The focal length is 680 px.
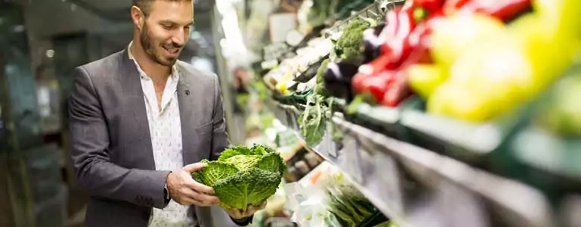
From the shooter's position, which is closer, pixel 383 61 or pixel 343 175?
pixel 383 61

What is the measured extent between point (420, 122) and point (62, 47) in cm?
404

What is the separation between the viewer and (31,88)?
4852mm

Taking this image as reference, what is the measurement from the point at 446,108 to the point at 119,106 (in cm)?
192

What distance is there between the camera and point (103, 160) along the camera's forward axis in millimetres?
2527

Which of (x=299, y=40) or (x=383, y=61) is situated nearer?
(x=383, y=61)

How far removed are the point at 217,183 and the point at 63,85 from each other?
2809mm

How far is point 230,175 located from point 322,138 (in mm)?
425

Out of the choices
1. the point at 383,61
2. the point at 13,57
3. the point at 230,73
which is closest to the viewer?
the point at 383,61

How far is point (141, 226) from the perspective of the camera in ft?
8.72

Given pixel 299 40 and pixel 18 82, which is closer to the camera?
pixel 299 40

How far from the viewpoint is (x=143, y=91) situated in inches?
105

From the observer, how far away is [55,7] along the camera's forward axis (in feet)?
14.4

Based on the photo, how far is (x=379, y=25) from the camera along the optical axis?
152 centimetres

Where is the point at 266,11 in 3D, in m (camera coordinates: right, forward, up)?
(-0.21, 5.80, 0.87)

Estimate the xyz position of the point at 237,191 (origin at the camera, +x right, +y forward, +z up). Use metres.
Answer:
(-0.18, 2.28, -0.26)

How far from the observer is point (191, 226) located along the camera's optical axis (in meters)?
2.76

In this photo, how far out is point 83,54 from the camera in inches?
171

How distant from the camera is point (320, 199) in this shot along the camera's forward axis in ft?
9.37

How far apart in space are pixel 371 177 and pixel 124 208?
5.09ft

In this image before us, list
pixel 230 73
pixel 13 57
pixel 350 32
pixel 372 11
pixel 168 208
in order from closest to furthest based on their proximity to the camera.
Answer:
pixel 350 32 < pixel 372 11 < pixel 168 208 < pixel 13 57 < pixel 230 73

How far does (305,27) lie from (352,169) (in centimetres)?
321

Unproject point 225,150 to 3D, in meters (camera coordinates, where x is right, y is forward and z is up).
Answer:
(-0.24, 2.55, -0.14)
